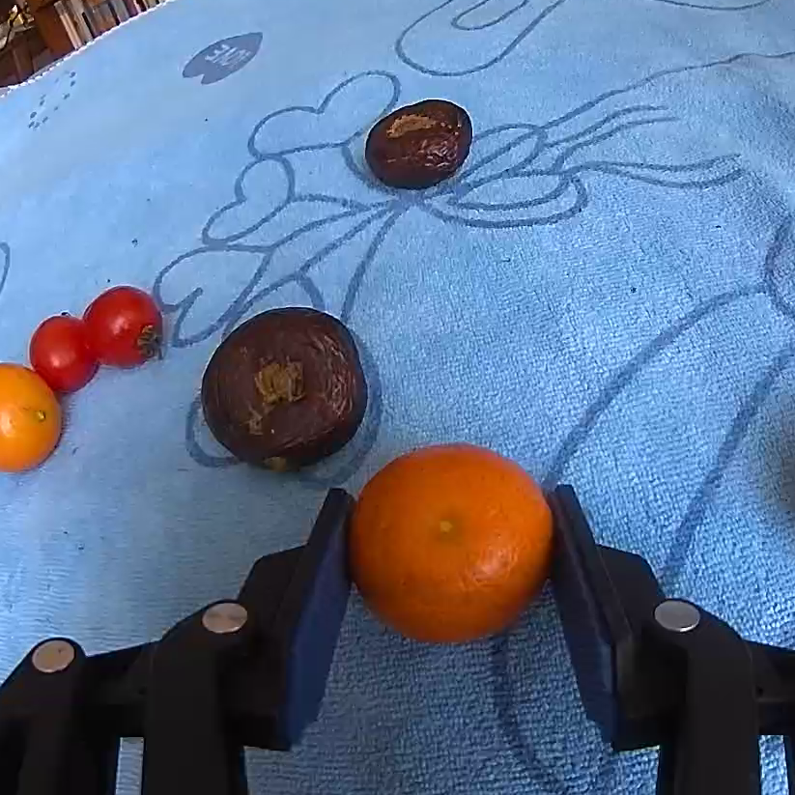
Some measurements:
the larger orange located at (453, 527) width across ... 1.4in
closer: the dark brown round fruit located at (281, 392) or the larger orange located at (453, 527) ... The larger orange
